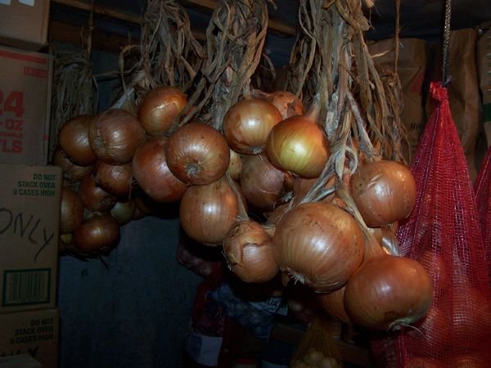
Question: Grasp planning: width of the onion with papery skin @ [318, 245]?
(A) 23 centimetres
(B) 10 centimetres
(C) 50 centimetres
Answer: B

Question: Which lies at a shorter distance from the camera: the onion with papery skin @ [318, 245] or the brown paper bag @ [407, 83]?
(A) the onion with papery skin
(B) the brown paper bag
Answer: A

